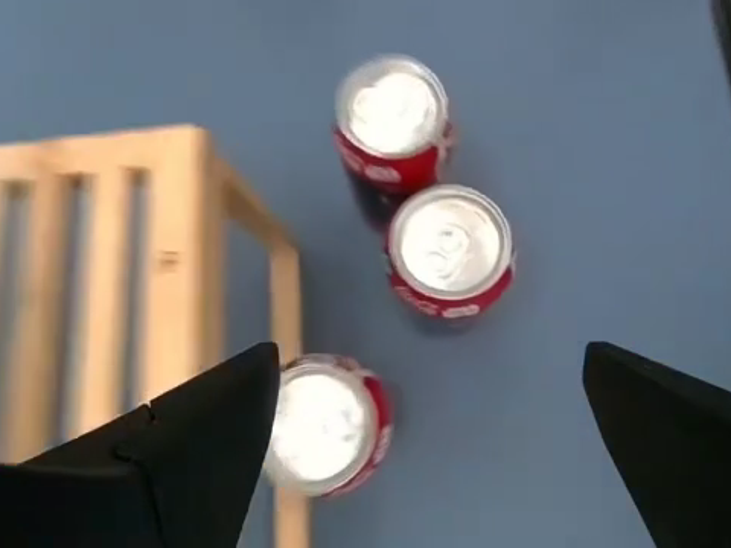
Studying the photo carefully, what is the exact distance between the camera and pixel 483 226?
0.742ft

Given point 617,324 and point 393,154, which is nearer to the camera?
point 393,154

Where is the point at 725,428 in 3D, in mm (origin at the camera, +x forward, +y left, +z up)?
(65, -50, -21)

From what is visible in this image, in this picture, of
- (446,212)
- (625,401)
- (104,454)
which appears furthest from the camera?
(446,212)

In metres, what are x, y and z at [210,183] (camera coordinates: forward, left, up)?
(0.205, 0.063, 0.037)

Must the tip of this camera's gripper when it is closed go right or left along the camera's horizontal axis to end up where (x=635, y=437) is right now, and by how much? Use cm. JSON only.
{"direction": "right", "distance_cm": 3.3}

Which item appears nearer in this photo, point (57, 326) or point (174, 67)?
point (57, 326)

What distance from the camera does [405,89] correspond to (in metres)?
0.24

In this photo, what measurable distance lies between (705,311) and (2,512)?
0.37 metres

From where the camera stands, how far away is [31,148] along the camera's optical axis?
20.2 centimetres

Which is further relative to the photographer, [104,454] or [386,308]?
[386,308]

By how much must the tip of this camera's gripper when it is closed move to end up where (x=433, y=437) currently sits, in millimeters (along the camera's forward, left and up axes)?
(214, -30, -88)

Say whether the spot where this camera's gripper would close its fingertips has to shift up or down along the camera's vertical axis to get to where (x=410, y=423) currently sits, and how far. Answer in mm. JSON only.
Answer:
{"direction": "down", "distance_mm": 80}

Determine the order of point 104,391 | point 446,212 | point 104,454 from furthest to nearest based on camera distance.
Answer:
point 446,212 → point 104,391 → point 104,454

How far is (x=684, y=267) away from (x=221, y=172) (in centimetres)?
30.0

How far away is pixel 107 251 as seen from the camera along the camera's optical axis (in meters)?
0.19

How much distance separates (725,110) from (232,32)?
15.13 inches

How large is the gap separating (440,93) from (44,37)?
1.221ft

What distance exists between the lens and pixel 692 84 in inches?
13.89

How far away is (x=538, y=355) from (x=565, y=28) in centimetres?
25.6

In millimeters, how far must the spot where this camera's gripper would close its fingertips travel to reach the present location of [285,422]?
127

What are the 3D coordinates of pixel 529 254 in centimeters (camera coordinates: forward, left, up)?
(34.0, -11.4, 1.3)

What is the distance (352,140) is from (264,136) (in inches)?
6.51

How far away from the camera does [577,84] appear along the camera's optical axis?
36.5 cm

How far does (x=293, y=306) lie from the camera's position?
13.56 inches

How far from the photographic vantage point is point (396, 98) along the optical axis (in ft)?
0.80

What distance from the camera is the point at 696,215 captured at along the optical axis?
1.081 ft
